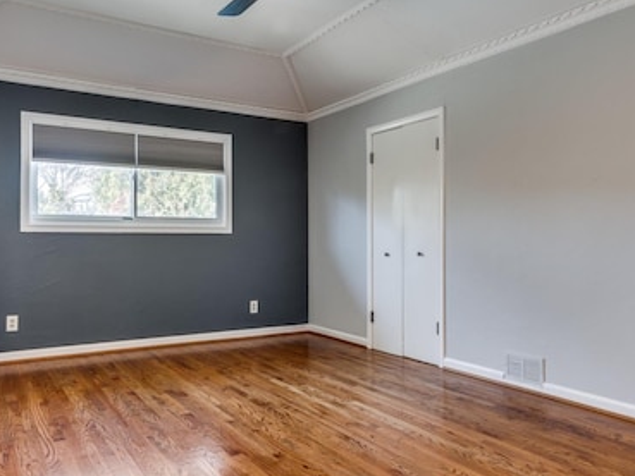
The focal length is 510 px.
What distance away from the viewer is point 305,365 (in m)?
4.10

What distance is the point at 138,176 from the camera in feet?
15.0

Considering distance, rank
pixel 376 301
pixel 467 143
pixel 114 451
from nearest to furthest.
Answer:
pixel 114 451 < pixel 467 143 < pixel 376 301

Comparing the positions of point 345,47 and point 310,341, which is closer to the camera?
point 345,47

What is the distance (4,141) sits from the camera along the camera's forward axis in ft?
13.1

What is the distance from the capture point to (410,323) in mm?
4320

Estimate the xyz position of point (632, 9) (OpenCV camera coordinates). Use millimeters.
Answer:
(1740, -1268, 2928)

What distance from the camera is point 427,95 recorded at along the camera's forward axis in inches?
164

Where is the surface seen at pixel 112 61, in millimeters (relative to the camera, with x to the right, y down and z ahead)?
(-1709, -1474, 4188)

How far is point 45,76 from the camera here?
13.5ft

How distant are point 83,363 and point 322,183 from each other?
2.84 meters

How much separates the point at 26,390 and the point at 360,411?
7.16 feet

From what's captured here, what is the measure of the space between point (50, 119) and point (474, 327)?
12.4ft

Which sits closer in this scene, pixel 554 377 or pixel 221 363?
pixel 554 377

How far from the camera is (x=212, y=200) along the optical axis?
5032 mm

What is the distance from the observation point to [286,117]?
5.43 m

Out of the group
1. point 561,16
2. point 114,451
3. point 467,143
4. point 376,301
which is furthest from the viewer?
point 376,301

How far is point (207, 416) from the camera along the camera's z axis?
287 centimetres

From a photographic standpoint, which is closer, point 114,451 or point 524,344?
point 114,451

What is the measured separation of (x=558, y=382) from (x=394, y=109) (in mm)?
2506

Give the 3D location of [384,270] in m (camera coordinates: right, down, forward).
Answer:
(0.59, 0.29, 4.59)

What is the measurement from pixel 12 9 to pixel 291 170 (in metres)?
2.84

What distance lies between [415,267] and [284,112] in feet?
7.35
